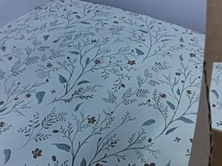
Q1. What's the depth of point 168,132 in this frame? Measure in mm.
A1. Around 334 millimeters.

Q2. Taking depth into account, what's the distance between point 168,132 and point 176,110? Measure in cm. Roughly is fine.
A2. Around 5 centimeters.

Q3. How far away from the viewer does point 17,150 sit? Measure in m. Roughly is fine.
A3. Somewhere near 0.30 meters.

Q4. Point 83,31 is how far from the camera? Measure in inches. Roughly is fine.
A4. About 23 inches.

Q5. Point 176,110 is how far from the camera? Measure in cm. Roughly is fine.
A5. Somewhere near 37 centimeters.

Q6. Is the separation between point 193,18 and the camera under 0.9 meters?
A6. Yes

